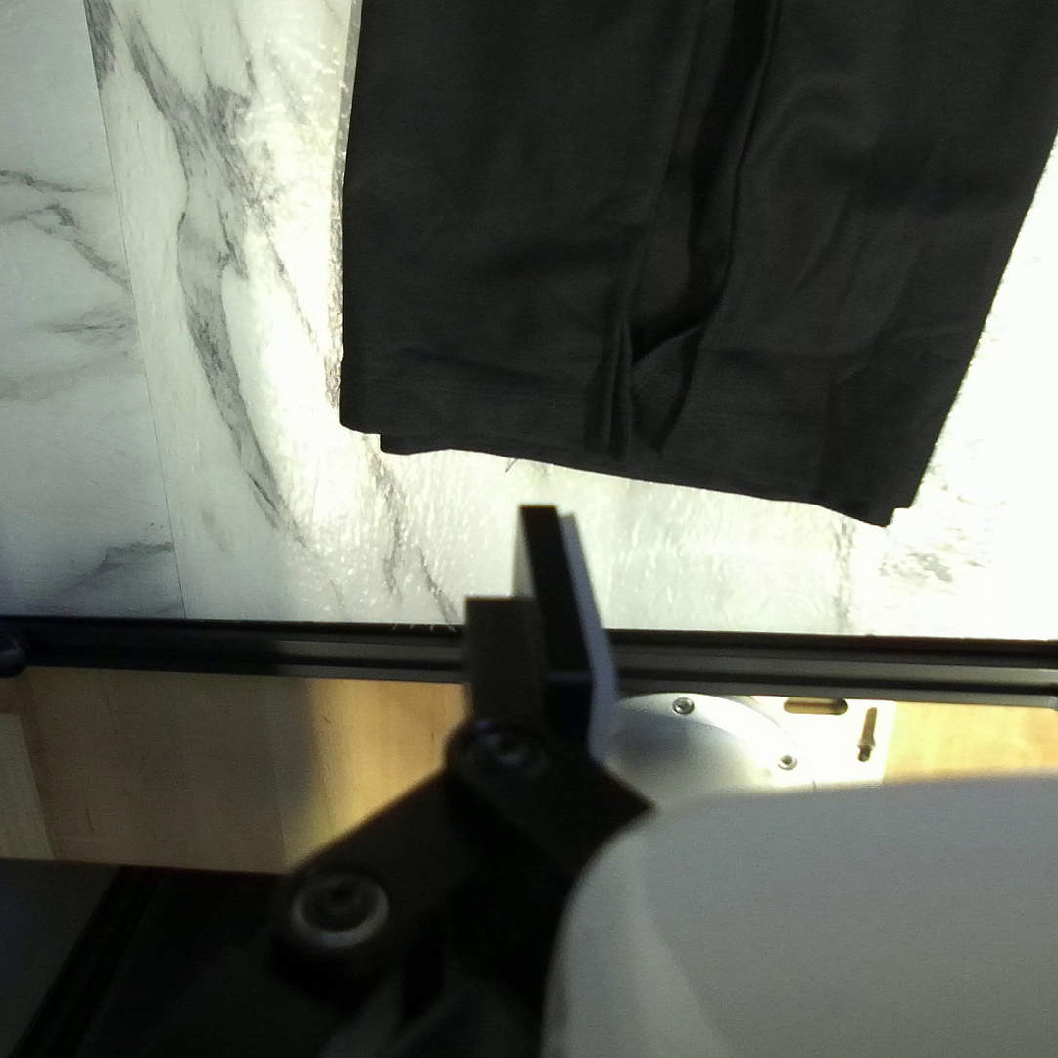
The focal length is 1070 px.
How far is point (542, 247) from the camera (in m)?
0.40
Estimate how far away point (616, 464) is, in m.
0.43
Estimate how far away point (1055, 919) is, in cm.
7.1
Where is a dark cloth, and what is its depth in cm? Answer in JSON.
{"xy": [687, 192], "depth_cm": 38.6}
